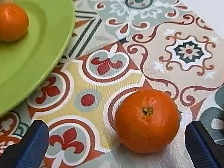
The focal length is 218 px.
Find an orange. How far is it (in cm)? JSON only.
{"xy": [147, 120], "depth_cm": 11.9}
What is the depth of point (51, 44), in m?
0.188
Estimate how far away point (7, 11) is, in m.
0.193
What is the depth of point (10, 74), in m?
0.185
